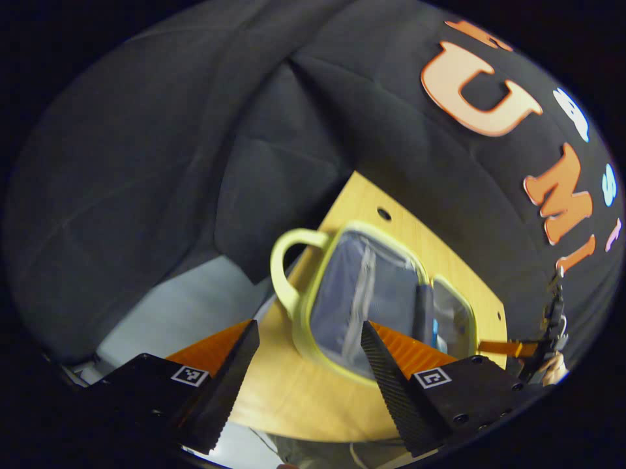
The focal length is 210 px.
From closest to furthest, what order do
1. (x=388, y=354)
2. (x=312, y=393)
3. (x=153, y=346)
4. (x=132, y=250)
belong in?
(x=388, y=354) → (x=312, y=393) → (x=132, y=250) → (x=153, y=346)

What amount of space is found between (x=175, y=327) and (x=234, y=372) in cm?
97.2

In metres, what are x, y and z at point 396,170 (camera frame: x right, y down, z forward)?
(0.274, -0.239, 0.621)

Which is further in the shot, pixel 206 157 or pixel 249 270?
pixel 249 270

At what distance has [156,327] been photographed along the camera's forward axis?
0.680 meters

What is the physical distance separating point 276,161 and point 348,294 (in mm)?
566

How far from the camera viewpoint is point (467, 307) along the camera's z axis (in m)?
0.412

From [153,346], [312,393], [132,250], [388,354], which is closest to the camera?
[388,354]

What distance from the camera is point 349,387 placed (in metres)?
0.234

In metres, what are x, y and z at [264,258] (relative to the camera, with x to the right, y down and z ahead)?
(-0.226, 0.129, 0.943)

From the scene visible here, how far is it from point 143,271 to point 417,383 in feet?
2.776

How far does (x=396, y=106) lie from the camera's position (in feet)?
1.483

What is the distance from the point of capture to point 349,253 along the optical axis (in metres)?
0.355

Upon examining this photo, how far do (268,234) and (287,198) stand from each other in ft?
0.646

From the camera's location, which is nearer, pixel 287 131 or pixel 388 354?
pixel 388 354

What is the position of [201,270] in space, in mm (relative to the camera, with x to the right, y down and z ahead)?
(-568, 203, 939)

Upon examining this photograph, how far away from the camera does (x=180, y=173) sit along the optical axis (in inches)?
17.55

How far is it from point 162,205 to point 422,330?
70.0 centimetres

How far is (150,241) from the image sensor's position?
511mm

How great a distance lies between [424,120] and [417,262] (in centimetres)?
45.2

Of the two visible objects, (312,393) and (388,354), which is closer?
(388,354)

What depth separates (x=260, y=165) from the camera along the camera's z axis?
26.37 inches

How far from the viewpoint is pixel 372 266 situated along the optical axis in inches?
14.65
